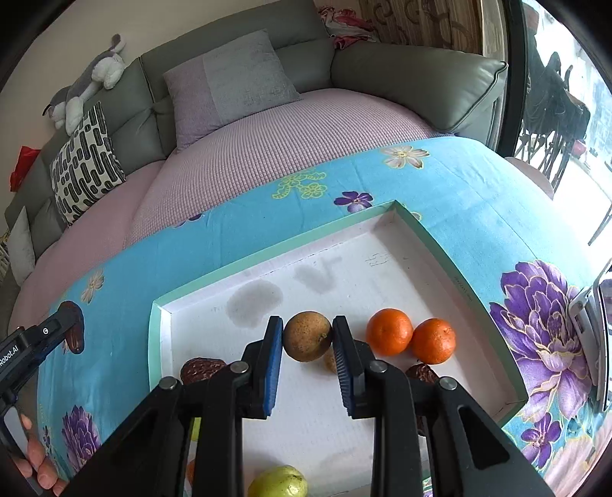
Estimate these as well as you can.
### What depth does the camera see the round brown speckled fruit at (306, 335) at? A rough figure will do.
Around 11 cm.

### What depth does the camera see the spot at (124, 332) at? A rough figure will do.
Around 24 cm.

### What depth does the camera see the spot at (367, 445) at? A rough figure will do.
Around 13 cm.

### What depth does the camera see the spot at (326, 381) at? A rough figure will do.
Around 17 cm.

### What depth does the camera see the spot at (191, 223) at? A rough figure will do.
Around 33 cm.

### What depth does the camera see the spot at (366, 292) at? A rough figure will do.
Around 20 cm.

